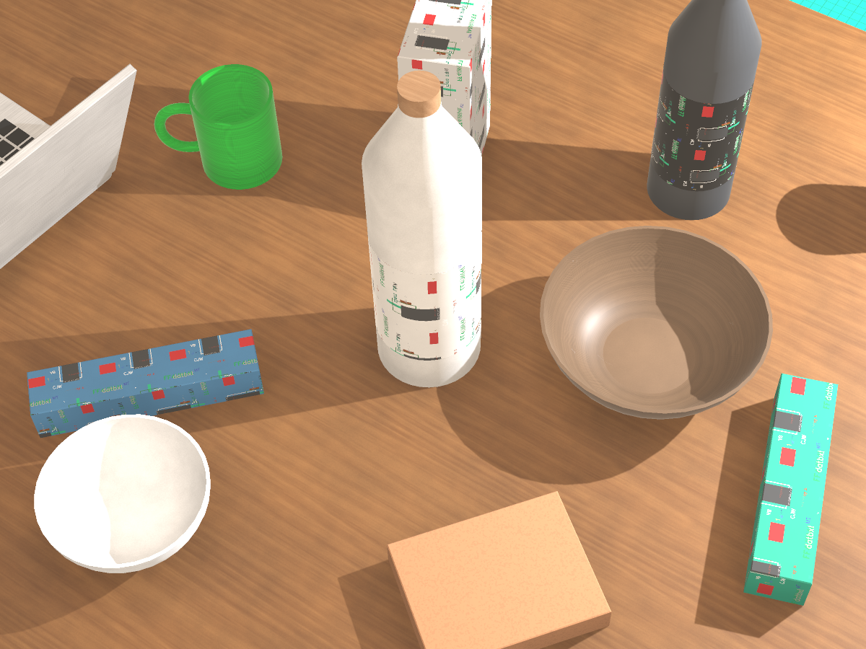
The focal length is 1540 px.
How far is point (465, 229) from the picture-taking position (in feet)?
3.721

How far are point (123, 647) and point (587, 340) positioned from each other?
0.452 metres

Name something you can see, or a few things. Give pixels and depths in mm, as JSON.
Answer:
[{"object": "box", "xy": [792, 490], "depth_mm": 1176}, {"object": "bowl", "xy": [123, 493], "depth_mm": 1226}]

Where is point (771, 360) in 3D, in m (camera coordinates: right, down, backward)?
(0.285, 0.030, -1.292)

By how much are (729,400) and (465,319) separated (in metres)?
0.233

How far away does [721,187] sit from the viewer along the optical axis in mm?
1356

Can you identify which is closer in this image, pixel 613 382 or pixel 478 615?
pixel 478 615

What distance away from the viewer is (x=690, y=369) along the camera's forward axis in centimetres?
128.3

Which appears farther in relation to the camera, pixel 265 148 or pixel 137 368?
pixel 265 148

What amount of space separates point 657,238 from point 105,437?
488 mm

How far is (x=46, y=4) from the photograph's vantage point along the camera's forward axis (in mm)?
1564

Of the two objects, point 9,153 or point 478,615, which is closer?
point 478,615

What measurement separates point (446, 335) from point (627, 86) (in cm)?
39.1

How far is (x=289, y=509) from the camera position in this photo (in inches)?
47.98

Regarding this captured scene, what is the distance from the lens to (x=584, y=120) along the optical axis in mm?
1456

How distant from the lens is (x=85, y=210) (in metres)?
1.403

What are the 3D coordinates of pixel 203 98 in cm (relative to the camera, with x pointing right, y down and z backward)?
(-20.8, -20.6, -139.6)

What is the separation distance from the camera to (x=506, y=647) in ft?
3.678
